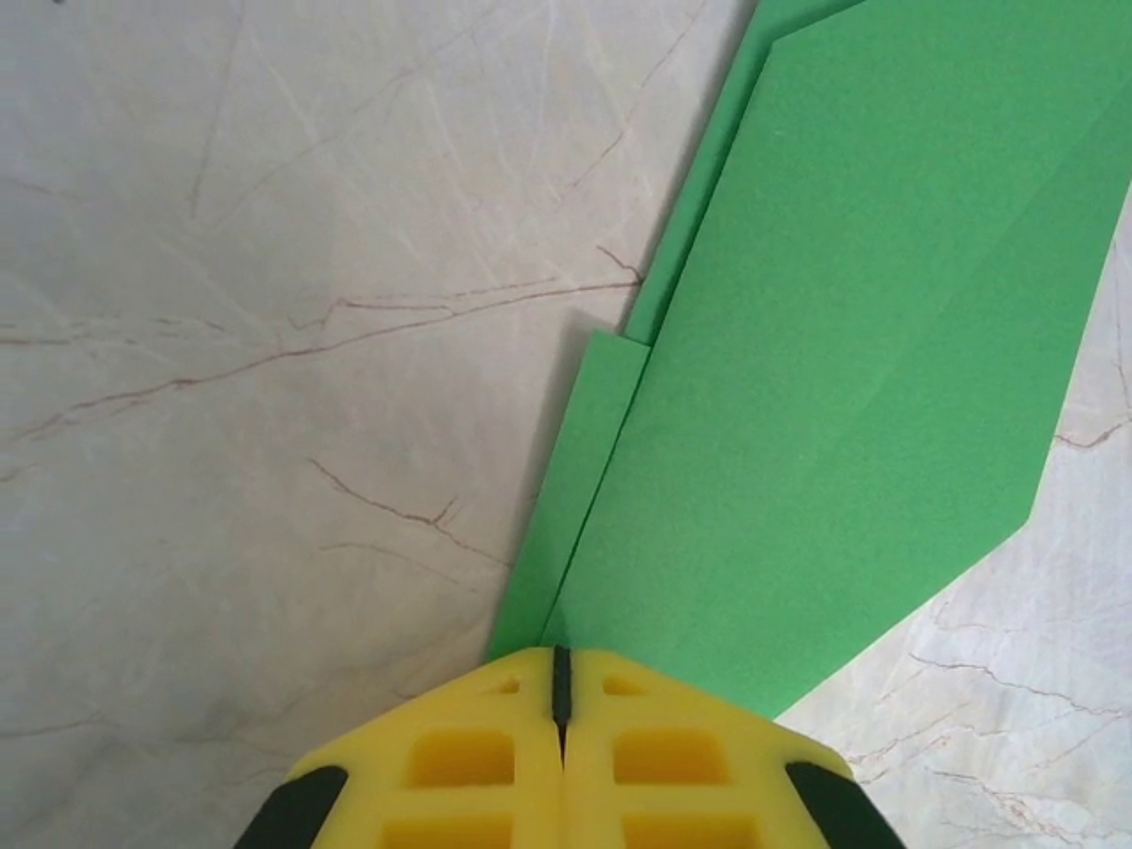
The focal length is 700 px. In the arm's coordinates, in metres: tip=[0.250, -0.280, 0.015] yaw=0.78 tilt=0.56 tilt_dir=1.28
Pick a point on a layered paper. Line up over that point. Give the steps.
Layered paper: pixel (849, 354)
Spot straight below the gripper: (554, 681)
Offset right in the picture ≈ 0.053 m
Offset up in the picture ≈ 0.042 m
Picture right, in the arm's axes = (cos(yaw), sin(yaw)) = (cos(0.78), sin(0.78)) = (0.711, 0.703)
Picture up, in the arm's axes = (-sin(yaw), cos(yaw)) = (-0.703, 0.711)
Move = offset right × picture right + offset up × picture up = 0.053 × (0.711, 0.703) + 0.042 × (-0.703, 0.711) = (0.008, 0.067) m
Goal = tip + move = (0.250, -0.280) + (0.008, 0.067) = (0.258, -0.213) m
Length of the move = √(0.008² + 0.067²) = 0.067 m
Already lined up (within 0.02 m)? 0.067 ≥ 0.02, so no
